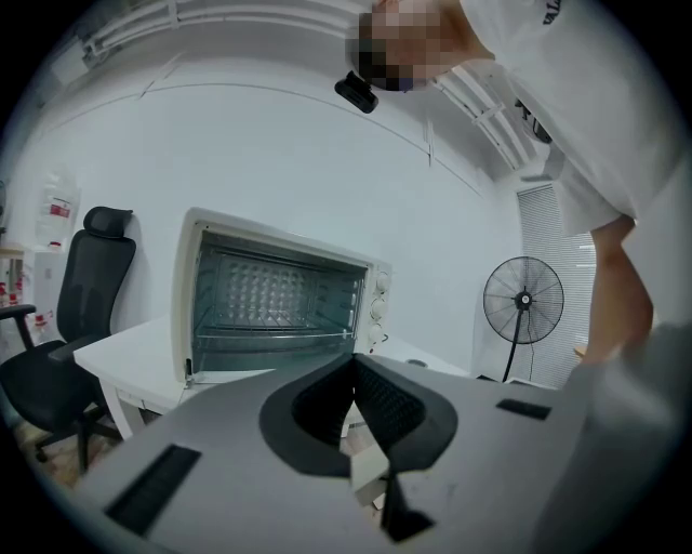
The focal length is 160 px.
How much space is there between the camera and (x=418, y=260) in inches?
41.40

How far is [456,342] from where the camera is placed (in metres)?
1.278

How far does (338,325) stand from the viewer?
39.9 centimetres

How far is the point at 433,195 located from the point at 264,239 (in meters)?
1.330

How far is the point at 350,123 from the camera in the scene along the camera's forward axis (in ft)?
2.747

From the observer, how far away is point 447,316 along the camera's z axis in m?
1.194

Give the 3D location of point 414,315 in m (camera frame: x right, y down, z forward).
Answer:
(0.454, 0.268, 1.042)

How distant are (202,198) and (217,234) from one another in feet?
2.263

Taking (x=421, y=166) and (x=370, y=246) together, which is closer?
(x=370, y=246)

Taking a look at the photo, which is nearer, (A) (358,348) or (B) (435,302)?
(A) (358,348)

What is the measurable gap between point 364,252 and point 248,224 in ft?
2.392

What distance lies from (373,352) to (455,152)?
2.099 m

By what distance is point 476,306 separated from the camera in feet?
4.621

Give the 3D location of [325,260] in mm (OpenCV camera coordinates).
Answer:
(-43, -31, 322)

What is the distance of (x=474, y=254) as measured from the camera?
1.371 metres

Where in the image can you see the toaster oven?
(275,299)

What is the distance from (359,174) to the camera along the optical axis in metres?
0.867

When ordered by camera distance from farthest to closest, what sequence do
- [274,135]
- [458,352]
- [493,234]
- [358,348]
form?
[493,234] > [458,352] > [274,135] > [358,348]
